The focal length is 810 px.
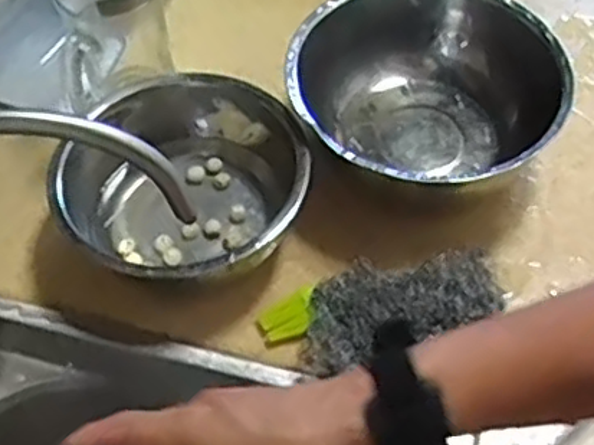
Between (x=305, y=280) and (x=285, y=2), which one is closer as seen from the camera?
(x=305, y=280)

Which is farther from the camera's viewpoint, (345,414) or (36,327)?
(36,327)

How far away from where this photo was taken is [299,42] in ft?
1.962

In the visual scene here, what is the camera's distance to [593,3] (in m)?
0.738

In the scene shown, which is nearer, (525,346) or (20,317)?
(525,346)

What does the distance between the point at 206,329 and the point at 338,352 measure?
0.341 ft

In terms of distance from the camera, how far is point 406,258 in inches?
23.66

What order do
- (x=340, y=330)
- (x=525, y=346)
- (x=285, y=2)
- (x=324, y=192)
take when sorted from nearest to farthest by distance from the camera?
(x=525, y=346)
(x=340, y=330)
(x=324, y=192)
(x=285, y=2)

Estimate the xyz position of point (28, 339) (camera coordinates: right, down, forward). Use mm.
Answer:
(-182, 78, 580)

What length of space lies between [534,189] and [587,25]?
0.200 metres

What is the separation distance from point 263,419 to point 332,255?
23.1cm

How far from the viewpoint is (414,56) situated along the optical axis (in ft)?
2.141

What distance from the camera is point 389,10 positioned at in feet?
2.113

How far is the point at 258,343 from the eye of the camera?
0.563 m

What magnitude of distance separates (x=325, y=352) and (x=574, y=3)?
42.7 cm

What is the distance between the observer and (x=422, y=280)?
54.6 centimetres

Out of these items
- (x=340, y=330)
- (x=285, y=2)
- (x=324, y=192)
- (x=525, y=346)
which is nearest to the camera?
(x=525, y=346)

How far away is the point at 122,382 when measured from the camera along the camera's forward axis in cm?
56.3

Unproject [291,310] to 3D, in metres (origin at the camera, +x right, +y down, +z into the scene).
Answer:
(-0.003, 0.060, 0.565)

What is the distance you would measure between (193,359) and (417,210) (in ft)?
0.631

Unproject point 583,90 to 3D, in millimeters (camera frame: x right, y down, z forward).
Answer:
(247, -114, 677)

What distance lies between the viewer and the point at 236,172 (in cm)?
63.1

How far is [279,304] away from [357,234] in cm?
8.0
